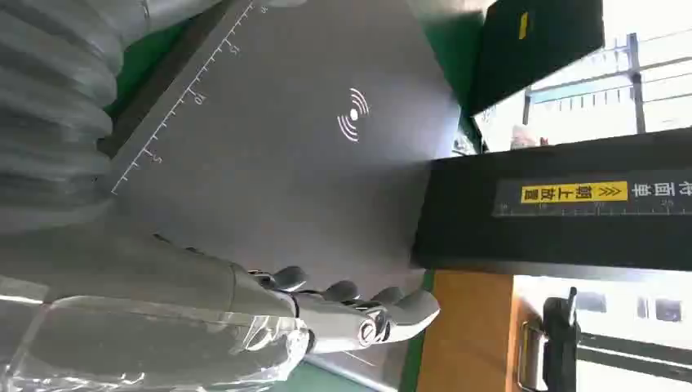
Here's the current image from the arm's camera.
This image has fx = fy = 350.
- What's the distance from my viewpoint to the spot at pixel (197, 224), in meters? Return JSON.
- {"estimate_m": 0.216}
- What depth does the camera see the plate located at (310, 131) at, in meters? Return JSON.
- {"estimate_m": 0.297}
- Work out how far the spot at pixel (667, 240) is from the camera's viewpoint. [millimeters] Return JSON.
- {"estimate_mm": 284}
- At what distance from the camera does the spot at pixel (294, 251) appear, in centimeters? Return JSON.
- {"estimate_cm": 27.7}
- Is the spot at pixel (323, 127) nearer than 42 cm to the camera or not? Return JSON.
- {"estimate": true}
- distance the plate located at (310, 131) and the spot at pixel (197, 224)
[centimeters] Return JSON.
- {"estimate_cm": 12.5}
